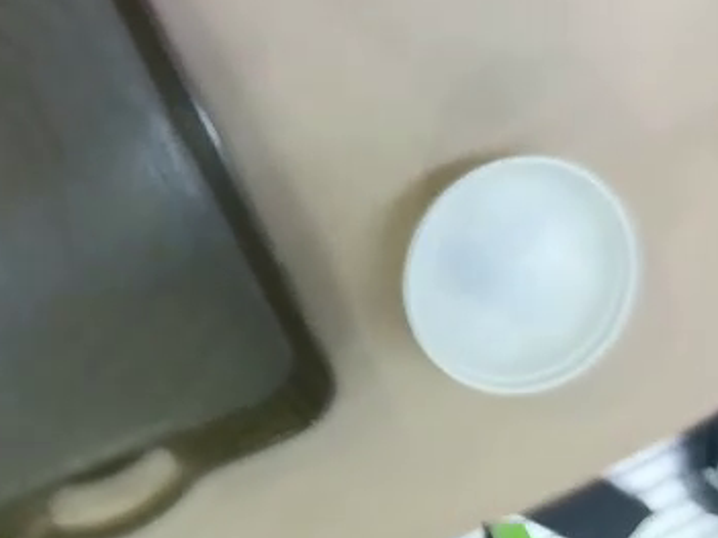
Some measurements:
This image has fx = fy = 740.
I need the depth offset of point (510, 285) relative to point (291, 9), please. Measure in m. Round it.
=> 0.06
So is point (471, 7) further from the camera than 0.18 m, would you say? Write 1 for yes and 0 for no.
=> 1
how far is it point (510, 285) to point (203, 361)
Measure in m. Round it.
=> 0.17
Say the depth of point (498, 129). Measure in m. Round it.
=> 0.38
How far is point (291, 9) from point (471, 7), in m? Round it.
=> 0.09
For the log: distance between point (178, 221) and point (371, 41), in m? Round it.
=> 0.13
